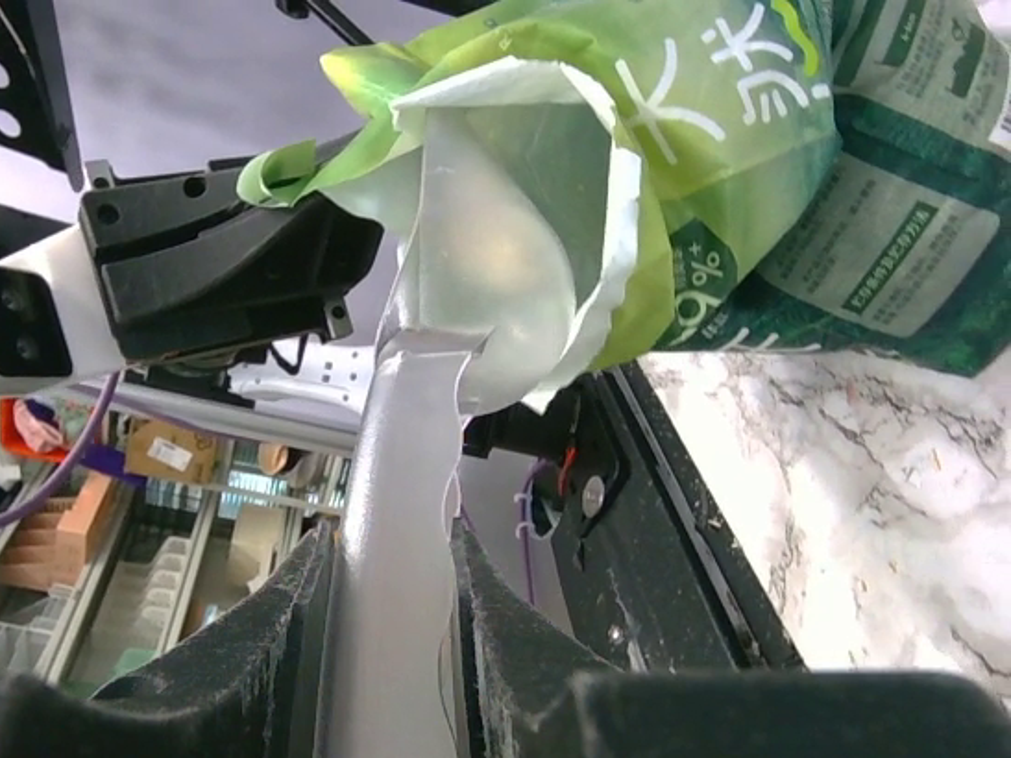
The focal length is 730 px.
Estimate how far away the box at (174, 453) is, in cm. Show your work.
Actual span ≈ 29.7 cm
Endpoints: (128, 442), (215, 464)
Span in pixels = sqrt((215 - 128)^2 + (464 - 442)^2) = 90 px
Distance = focal length * actual span / span in pixels = 730 * 29.7 / 90 = 240.9 cm
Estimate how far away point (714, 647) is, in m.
0.356
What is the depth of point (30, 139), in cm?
57.2
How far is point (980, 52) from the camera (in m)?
0.211
